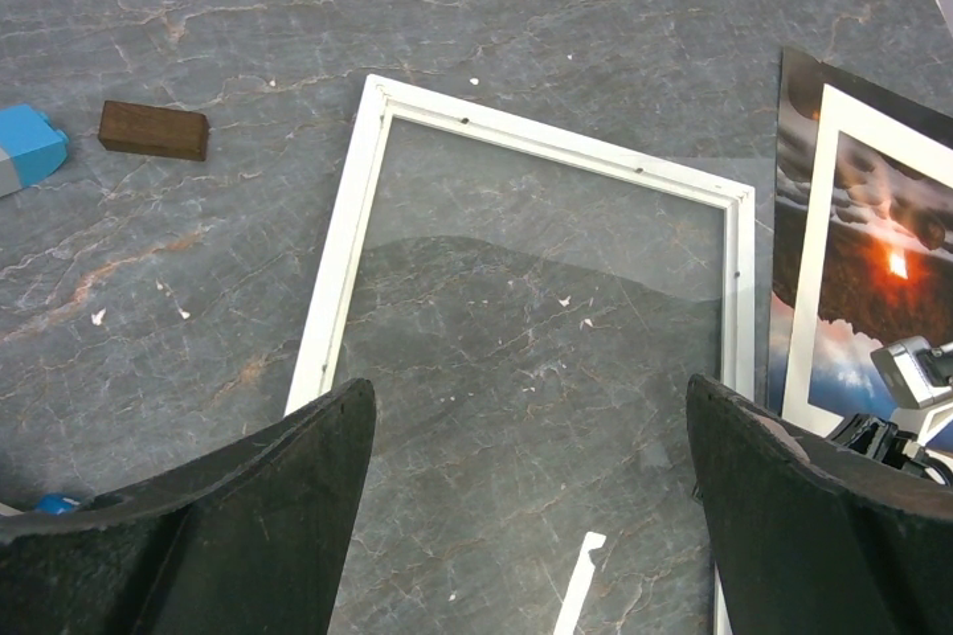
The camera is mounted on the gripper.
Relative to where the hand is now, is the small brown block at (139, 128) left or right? Left.
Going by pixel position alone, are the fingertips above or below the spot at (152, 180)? Below.
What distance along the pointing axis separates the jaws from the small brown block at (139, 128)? Roughly 25.8 centimetres.
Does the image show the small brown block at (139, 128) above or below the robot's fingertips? Above.
